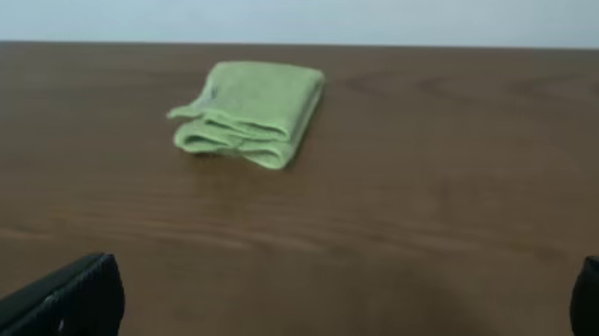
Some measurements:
The remaining forward travel before the fingers are even with the cloth seen at (250, 112) is 350 millimetres.
For the fingers to line up with the cloth seen at (250, 112), the hand should shift 88 millimetres left.
